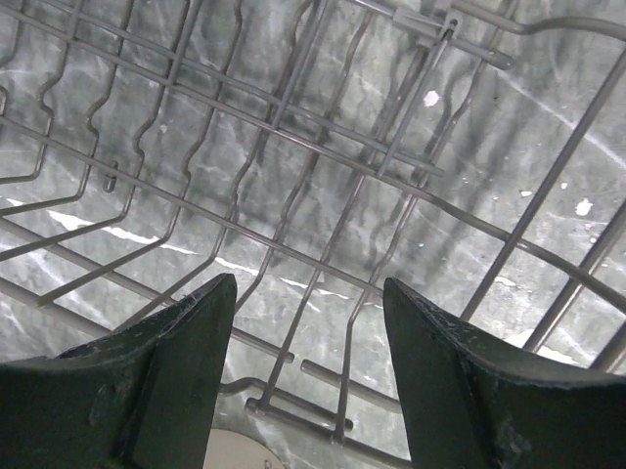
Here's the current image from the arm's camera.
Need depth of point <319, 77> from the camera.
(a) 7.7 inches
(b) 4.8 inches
a
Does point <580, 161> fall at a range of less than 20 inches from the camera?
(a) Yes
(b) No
a
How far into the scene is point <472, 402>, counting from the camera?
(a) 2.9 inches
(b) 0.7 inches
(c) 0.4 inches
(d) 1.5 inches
a
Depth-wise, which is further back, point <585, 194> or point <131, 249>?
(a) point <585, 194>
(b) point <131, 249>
b
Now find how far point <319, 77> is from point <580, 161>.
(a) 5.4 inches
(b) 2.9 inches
a
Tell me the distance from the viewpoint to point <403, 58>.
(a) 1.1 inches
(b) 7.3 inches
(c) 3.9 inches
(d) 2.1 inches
b
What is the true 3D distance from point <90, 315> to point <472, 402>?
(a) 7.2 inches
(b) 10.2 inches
b
